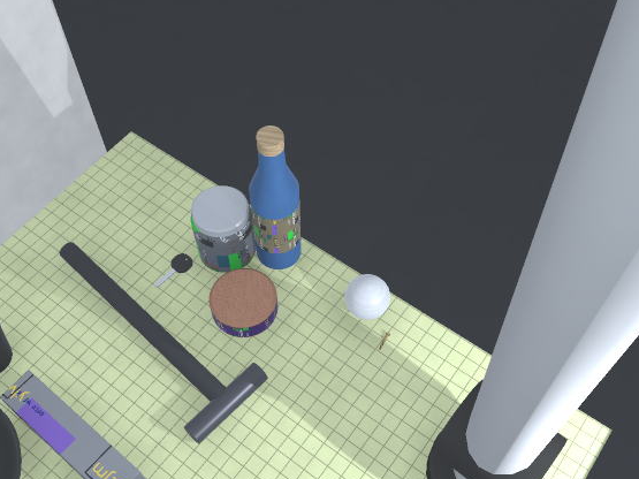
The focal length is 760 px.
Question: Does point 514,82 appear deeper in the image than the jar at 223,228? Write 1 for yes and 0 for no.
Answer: 1

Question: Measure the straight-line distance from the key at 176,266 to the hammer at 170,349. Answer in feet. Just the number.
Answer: 0.4

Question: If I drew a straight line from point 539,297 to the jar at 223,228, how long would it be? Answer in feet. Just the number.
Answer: 1.9

